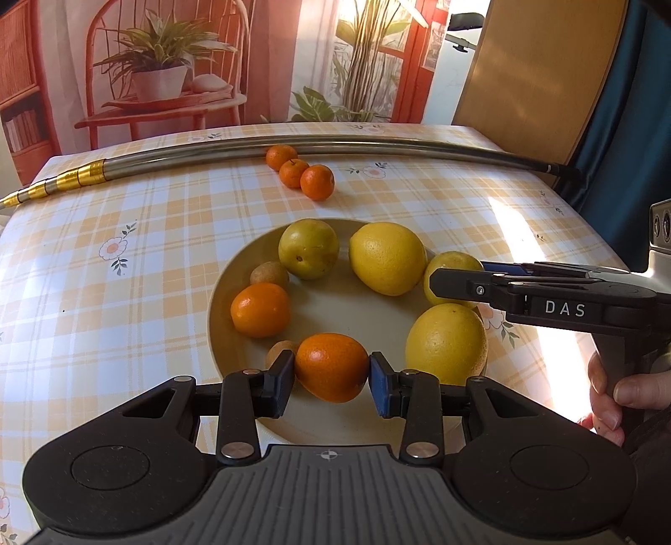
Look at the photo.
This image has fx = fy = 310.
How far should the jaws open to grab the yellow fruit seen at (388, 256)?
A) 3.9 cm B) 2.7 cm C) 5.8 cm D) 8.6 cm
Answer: C) 5.8 cm
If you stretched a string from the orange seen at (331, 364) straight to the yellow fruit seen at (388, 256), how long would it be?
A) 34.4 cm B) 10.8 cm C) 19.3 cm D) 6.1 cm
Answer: B) 10.8 cm
